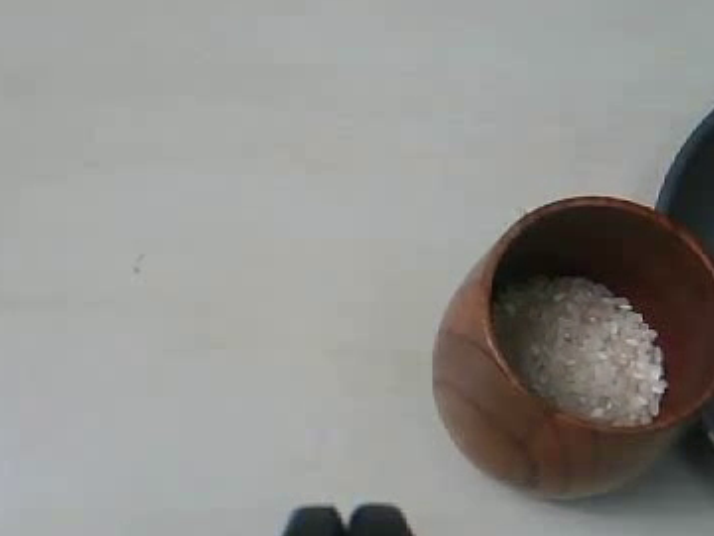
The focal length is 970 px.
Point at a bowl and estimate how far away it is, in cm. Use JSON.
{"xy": [607, 241], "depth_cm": 27.9}
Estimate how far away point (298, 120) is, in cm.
35.9
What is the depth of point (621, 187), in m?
0.36
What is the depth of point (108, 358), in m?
0.32
